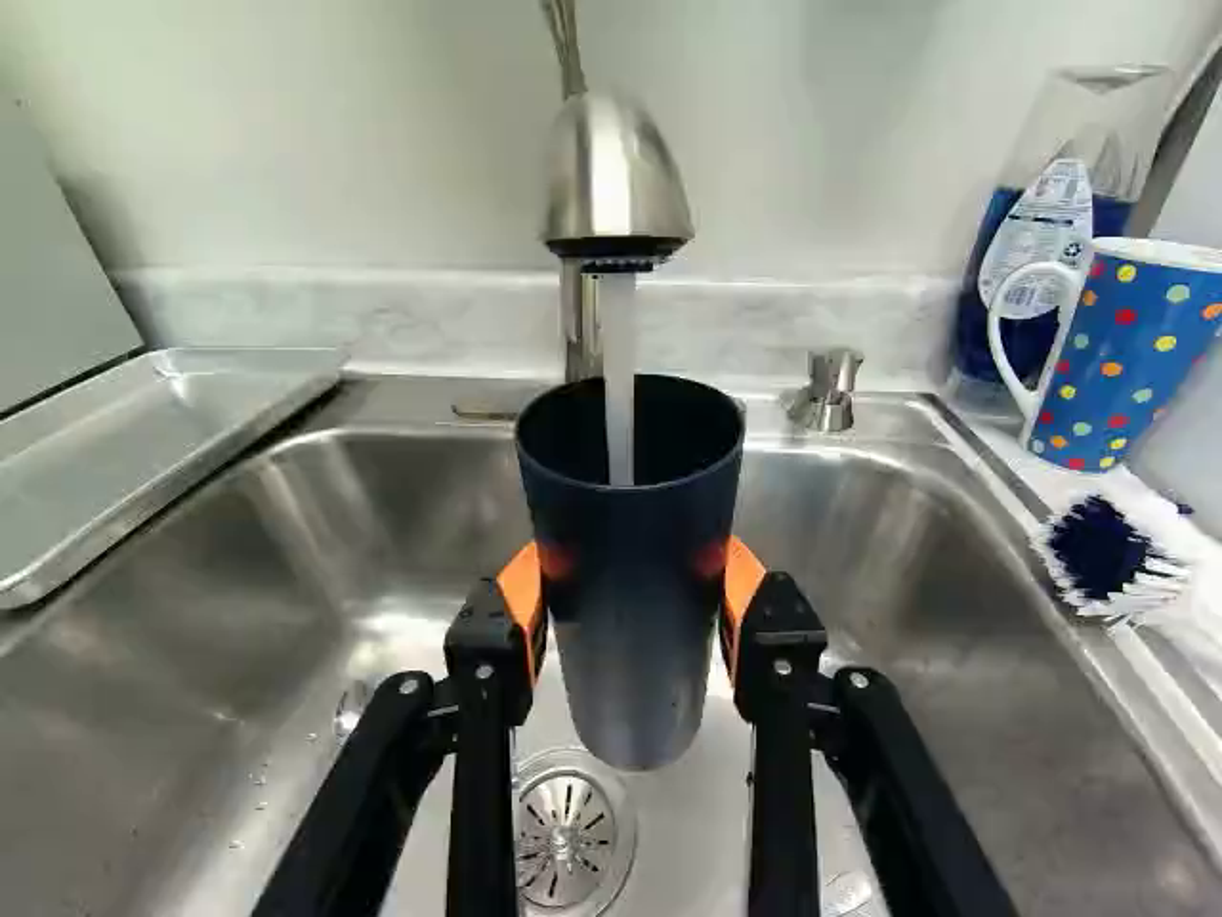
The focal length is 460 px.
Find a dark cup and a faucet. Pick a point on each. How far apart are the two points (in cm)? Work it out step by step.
Dark cup: pixel (631, 554), depth ≈ 12.5 cm
Faucet: pixel (617, 218), depth ≈ 12.9 cm
Difference in the image plane ≈ 9.5 cm
Depth difference = 12.9 - 12.5 = 0.4 cm
Total distance = √(difference in the image plane² + depth difference²) = √(9.5² + 0.4²) = 9.5 cm
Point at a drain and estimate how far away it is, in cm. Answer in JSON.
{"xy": [575, 816], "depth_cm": 35.1}
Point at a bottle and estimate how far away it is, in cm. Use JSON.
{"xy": [1072, 182], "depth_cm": 29.7}
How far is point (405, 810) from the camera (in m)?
0.11
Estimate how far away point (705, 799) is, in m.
0.35
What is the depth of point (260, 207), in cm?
42.8
